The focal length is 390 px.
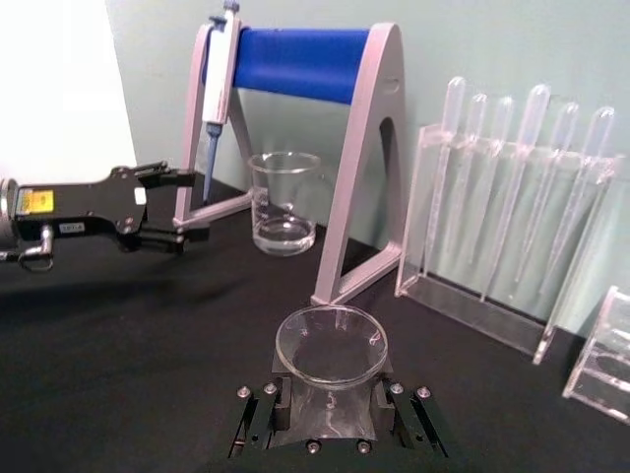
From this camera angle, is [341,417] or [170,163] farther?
[170,163]

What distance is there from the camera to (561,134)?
301mm

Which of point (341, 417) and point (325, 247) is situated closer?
point (341, 417)

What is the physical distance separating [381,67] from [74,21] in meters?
0.83

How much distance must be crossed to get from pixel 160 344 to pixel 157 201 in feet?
1.20

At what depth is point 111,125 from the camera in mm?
970

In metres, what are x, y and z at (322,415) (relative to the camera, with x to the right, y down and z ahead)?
(0.004, 0.066, 0.142)

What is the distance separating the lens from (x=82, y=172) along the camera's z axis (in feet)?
3.17

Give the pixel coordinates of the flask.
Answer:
(332, 347)

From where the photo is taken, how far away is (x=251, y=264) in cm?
48.9

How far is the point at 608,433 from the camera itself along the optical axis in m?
0.29

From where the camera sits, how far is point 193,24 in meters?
0.67

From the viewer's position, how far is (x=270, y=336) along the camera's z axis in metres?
0.37

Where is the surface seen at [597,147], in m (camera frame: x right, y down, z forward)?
(0.213, -0.067, 0.287)

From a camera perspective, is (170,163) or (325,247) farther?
(170,163)

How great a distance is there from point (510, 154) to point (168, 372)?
34.4 cm

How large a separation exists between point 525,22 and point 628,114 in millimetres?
116

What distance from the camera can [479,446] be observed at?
0.28 m
